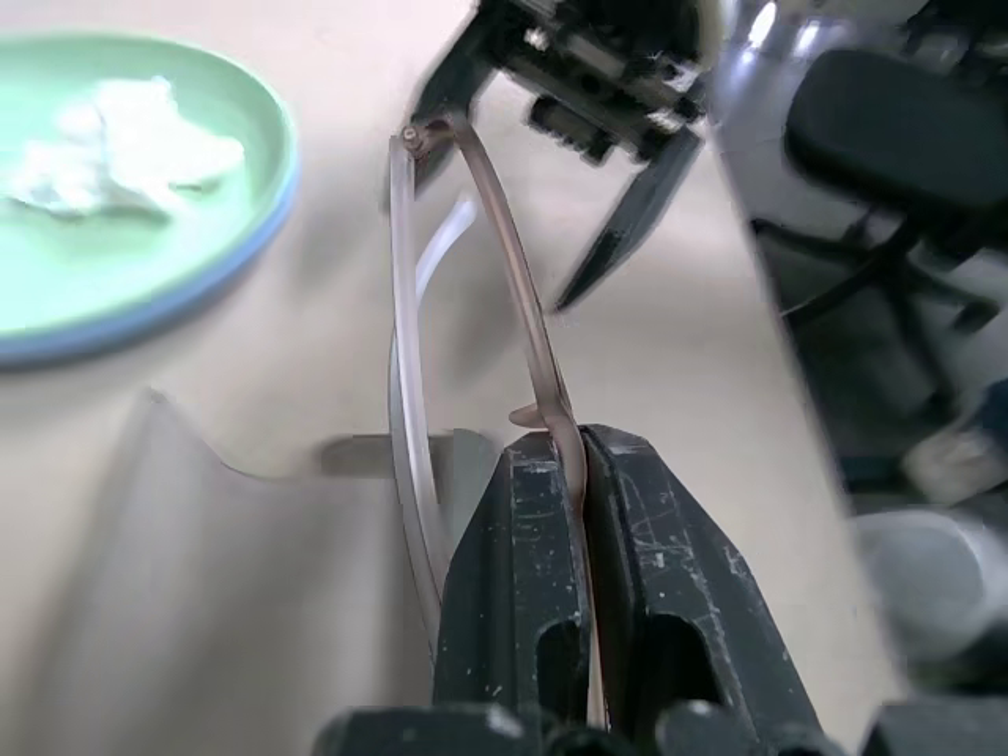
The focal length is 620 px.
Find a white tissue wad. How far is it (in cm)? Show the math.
Pixel: (123, 150)
Endpoints: (25, 148), (242, 145)
Size in pixels = √((242 - 25)² + (148 - 145)²) = 217 px
Actual size ≈ 8.9 cm
Distance from the camera = focal length · actual size / size in pixels = 620 · 8.9 / 217 = 25.4 cm
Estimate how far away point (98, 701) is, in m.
0.15
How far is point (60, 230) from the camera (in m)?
0.24
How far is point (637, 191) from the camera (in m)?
0.19
